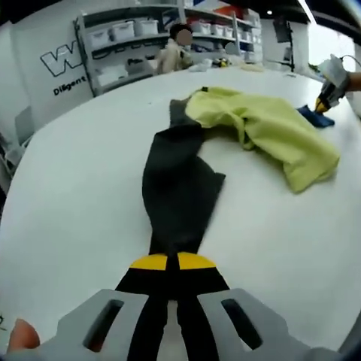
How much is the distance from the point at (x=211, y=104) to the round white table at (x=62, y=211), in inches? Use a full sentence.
The distance from the point at (x=211, y=104) to the round white table at (x=62, y=211) is 12.4 inches.

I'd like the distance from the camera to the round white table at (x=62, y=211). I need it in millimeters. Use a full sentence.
The distance between the lens and the round white table at (x=62, y=211) is 173 millimeters.

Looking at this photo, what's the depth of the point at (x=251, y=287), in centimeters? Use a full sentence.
The range from the camera to the point at (x=251, y=287) is 9.6 centimeters.

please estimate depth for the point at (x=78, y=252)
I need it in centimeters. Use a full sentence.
The estimated depth of the point at (x=78, y=252) from the camera is 13.0 centimeters.

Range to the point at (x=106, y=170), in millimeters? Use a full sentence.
The z-distance from the camera to the point at (x=106, y=170) is 221 millimeters.

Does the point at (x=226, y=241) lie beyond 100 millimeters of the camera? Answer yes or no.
yes

